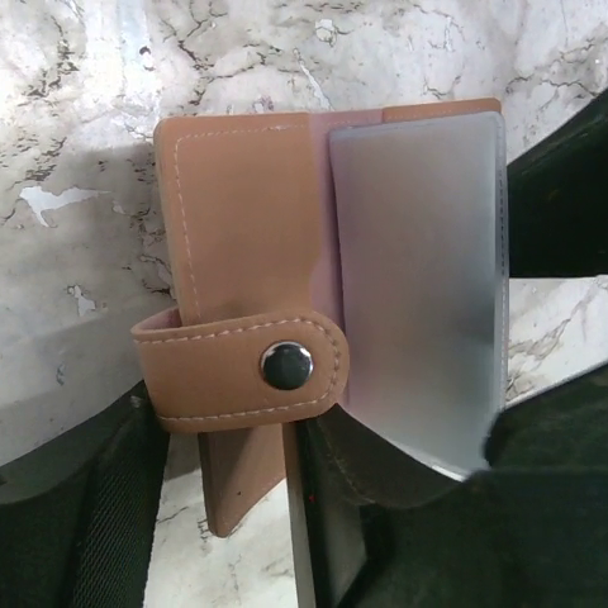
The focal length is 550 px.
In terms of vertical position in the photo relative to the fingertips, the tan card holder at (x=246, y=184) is further up.
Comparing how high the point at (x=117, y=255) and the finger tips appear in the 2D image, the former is higher.
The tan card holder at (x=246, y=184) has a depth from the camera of 12.4 cm.
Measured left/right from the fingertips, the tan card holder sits 0.6 cm right.
